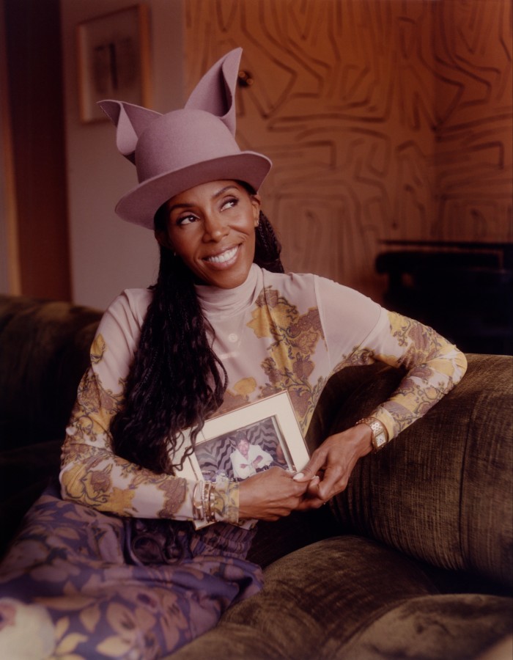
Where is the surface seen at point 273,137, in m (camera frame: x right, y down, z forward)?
(0.08, -0.95, 3.11)

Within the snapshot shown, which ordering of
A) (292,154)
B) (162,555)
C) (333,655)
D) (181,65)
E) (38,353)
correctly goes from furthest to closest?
(292,154), (181,65), (38,353), (162,555), (333,655)

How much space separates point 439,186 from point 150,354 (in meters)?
3.22

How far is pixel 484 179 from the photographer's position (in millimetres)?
3719

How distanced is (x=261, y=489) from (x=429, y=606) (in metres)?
0.34

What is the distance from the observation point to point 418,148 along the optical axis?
3.90 m

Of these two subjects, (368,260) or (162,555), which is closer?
(162,555)

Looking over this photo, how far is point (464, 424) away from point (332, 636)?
43 centimetres

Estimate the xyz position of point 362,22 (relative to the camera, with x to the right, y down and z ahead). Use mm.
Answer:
(574, -1667, 3432)

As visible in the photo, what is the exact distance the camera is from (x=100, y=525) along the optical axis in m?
1.15

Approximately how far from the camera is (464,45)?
357cm

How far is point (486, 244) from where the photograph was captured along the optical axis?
2838 millimetres

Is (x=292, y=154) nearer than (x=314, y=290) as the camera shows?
No

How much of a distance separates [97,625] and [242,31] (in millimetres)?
2545

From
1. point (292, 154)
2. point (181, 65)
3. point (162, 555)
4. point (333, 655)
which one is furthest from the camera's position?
point (292, 154)

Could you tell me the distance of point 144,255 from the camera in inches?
117

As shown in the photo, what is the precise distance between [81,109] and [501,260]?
2.16 meters

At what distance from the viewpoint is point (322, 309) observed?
4.14ft

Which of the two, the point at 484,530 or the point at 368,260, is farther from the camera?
the point at 368,260

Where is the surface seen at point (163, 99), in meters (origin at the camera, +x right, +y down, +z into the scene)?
(-0.41, -1.02, 2.79)

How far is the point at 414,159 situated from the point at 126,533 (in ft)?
10.9

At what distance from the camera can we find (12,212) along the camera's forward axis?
4234mm

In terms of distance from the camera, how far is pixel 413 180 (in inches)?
154
